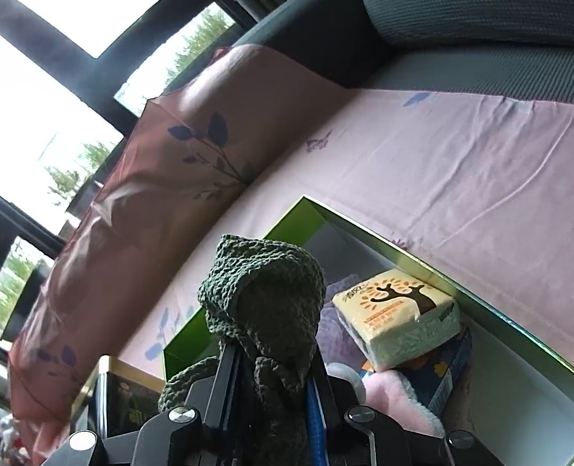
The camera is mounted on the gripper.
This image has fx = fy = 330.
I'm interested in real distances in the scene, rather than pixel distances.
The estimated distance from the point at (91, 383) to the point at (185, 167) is 42.4 centimeters.
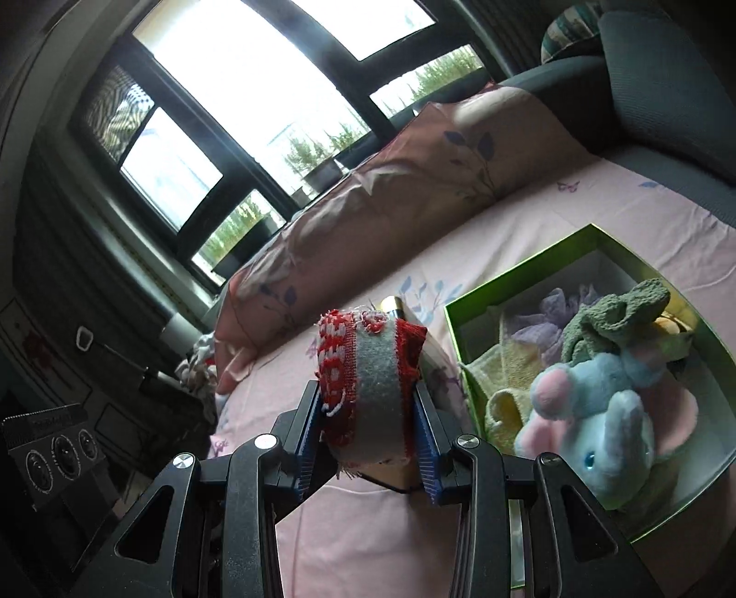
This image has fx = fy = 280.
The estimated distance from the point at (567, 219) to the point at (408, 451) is 43.6 centimeters.
